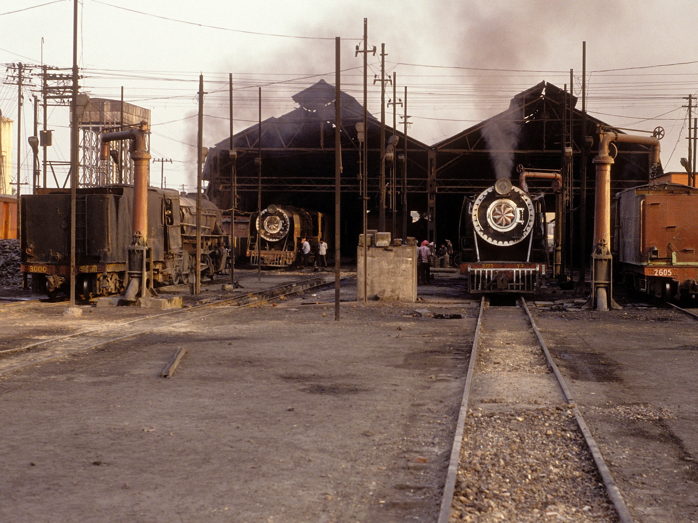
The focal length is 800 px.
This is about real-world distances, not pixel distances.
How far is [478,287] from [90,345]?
37.9ft

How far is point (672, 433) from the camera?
736cm

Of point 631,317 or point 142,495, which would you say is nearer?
point 142,495

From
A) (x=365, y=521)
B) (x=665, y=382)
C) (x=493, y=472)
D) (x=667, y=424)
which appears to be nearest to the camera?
(x=365, y=521)

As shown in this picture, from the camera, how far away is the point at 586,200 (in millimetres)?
43299

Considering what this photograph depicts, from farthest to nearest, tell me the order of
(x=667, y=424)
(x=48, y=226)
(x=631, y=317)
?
(x=48, y=226) > (x=631, y=317) > (x=667, y=424)

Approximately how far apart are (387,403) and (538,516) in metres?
3.64

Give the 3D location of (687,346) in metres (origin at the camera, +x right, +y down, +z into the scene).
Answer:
(5.75, 1.45, 13.43)

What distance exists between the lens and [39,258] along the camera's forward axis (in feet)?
71.9

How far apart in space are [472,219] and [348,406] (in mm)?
14286

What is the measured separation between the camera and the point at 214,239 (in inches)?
1235

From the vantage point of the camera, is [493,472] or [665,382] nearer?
[493,472]

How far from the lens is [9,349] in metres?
12.5

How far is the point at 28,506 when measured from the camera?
5.35 meters

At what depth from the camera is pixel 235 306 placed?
21.2 meters

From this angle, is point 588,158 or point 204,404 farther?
point 588,158

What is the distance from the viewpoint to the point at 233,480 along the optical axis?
19.4 ft

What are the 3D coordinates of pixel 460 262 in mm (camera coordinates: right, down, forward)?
(3445, 31, 24710)

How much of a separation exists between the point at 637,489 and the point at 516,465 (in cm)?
97

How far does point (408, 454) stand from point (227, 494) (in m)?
1.69

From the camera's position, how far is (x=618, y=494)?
211 inches

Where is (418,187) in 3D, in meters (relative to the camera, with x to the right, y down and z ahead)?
(4.18, -4.47, 48.12)

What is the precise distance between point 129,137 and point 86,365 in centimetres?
1233
